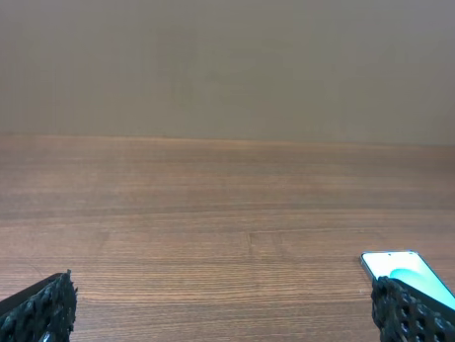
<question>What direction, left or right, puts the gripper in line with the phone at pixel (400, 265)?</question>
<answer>right</answer>
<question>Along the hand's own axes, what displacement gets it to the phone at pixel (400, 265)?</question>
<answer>right: 0.184 m / down: 0.163 m / forward: 0.198 m</answer>
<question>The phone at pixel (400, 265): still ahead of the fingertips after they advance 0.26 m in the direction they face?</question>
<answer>nope</answer>
